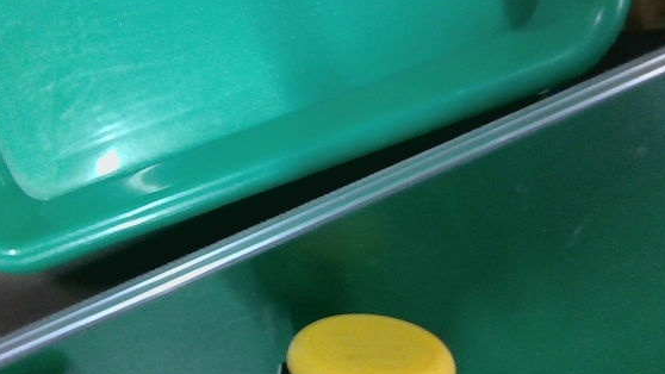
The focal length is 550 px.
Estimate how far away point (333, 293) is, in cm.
15.9
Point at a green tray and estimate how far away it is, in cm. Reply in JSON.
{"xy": [145, 68], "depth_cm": 20.7}
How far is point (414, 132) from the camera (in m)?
0.192
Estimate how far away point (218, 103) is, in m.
0.211
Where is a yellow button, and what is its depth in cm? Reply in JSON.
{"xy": [373, 368], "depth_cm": 13.3}
